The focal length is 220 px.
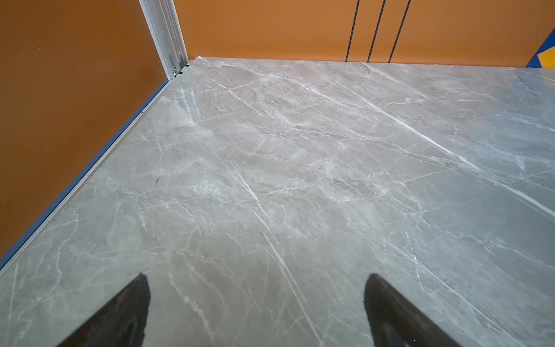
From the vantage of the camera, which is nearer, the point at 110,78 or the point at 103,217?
the point at 103,217

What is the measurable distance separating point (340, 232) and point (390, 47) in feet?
1.15

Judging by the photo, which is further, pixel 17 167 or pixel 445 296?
pixel 17 167

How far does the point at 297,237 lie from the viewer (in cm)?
18.9

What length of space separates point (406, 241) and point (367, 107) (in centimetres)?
17.3

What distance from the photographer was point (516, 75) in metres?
0.34

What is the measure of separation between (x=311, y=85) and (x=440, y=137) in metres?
0.17

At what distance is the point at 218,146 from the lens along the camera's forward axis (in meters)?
0.26

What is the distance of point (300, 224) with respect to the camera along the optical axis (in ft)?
0.65

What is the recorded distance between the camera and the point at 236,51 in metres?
0.42

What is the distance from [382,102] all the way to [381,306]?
0.900ft

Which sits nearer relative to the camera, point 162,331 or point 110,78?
point 162,331

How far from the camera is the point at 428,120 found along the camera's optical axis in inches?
11.12

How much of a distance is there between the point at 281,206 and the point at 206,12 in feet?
1.23

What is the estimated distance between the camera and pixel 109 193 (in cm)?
21.6

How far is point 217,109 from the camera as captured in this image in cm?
30.4

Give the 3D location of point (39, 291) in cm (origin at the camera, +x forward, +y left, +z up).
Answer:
(16.0, 18.3, -8.5)

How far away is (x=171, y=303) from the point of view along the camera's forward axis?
0.517 feet

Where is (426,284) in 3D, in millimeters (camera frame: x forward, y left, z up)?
(170, -102, -72)

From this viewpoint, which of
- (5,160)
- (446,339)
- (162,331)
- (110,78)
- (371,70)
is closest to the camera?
(446,339)

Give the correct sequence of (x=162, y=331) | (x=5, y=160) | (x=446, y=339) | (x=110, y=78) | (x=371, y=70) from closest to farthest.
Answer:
(x=446, y=339)
(x=162, y=331)
(x=5, y=160)
(x=110, y=78)
(x=371, y=70)

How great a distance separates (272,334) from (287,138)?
0.18 m

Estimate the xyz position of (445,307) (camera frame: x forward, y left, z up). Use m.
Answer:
(0.162, -0.109, -0.081)
